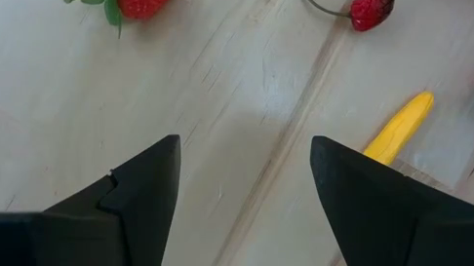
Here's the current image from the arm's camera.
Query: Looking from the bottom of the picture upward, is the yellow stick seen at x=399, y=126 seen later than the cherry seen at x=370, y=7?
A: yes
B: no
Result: B
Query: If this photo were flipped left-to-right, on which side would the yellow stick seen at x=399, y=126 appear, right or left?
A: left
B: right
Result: A
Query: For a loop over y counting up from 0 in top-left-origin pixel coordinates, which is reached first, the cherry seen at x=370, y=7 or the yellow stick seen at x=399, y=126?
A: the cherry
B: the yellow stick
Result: A
